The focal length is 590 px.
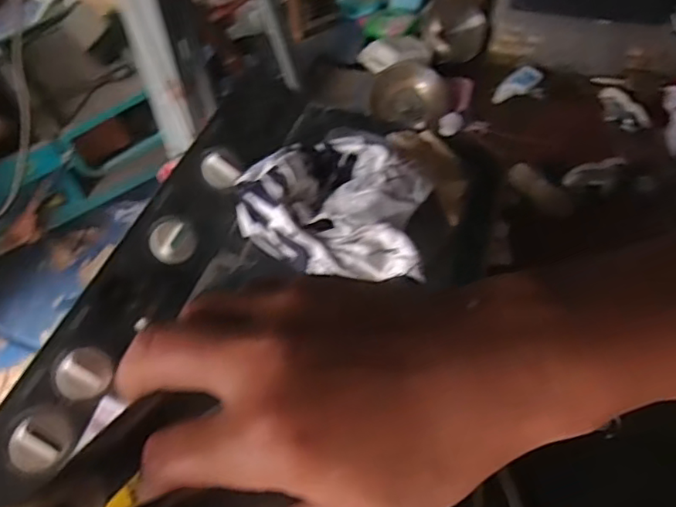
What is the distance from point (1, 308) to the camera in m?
1.835

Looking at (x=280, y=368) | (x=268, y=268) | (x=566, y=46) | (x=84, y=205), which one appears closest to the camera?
(x=280, y=368)

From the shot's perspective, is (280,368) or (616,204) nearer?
(280,368)

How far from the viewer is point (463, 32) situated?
233.1cm

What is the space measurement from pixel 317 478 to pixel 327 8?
268.0 cm

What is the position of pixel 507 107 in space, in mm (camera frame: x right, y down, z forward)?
(612, -527, 2143)

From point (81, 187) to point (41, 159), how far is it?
10.14 inches

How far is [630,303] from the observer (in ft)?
0.645

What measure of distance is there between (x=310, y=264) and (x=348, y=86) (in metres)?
1.523

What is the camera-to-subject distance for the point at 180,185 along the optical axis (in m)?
0.889

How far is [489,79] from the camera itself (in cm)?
232.3

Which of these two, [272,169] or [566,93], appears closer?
[272,169]

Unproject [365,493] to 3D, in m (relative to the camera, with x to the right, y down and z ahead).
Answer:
(0.008, 0.067, 0.165)

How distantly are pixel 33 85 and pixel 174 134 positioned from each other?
0.801m

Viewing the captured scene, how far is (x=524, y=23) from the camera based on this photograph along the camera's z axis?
2.159 meters

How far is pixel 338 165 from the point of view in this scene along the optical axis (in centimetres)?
92.3

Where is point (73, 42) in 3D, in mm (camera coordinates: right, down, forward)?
(-755, -601, 1666)

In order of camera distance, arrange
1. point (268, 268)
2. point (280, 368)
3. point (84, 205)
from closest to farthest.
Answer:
point (280, 368) < point (268, 268) < point (84, 205)

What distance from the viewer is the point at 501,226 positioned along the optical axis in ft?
5.491

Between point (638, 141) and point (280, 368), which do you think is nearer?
point (280, 368)

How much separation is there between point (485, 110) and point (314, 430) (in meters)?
2.192

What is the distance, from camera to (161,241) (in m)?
0.838

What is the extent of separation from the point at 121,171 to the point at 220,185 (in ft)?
3.553
